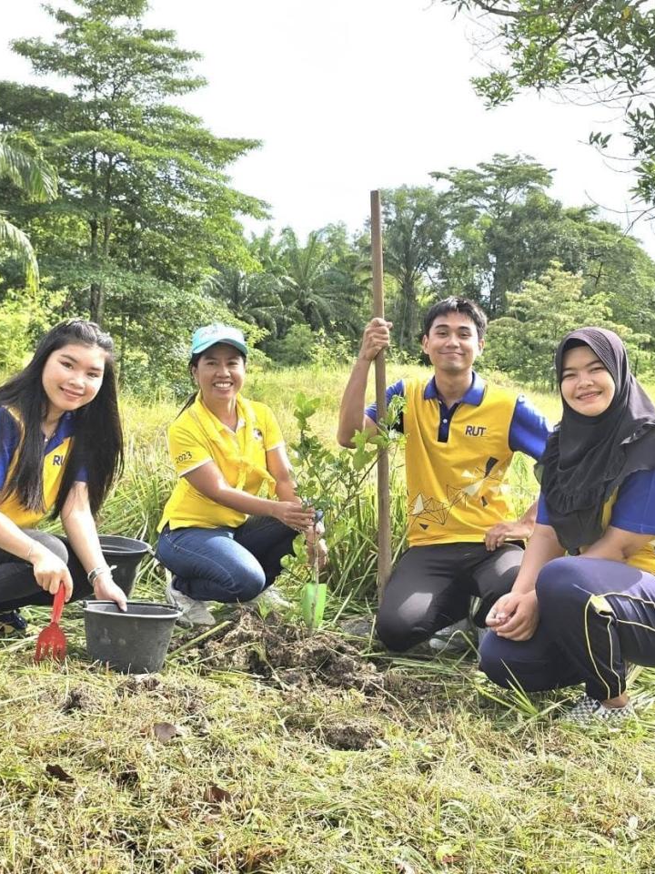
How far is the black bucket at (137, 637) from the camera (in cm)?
256.1
